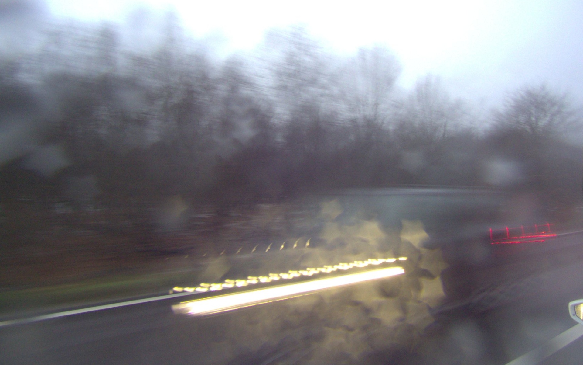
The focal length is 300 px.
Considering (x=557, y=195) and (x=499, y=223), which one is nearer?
(x=499, y=223)

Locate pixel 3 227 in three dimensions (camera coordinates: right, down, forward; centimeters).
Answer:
(-812, 115, 837)

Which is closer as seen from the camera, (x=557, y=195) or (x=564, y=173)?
(x=564, y=173)

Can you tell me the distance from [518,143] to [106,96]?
31414mm

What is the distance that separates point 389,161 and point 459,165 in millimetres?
4260

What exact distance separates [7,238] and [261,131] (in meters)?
9.76

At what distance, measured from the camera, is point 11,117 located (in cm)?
1534

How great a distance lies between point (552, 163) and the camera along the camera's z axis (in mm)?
26054

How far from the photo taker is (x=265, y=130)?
1438 cm

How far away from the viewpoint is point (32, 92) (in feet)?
43.8

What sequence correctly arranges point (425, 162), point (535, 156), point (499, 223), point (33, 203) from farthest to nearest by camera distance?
point (535, 156), point (425, 162), point (33, 203), point (499, 223)

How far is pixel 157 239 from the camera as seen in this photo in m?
11.8

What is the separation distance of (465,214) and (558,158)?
27.9 metres

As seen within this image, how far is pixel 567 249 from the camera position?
15.7 feet

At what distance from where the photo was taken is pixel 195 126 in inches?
416

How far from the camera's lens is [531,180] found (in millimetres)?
28627

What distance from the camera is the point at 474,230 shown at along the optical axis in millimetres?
3556

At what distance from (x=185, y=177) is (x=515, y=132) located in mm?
30470

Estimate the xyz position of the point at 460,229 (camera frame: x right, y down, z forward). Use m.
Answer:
(1.91, 0.49, 3.42)

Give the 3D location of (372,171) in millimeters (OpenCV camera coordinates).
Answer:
(5425, -870, 20692)

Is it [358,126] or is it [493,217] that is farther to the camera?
[358,126]

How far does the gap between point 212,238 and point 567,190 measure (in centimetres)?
3072

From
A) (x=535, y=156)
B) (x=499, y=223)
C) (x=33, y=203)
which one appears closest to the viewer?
(x=499, y=223)
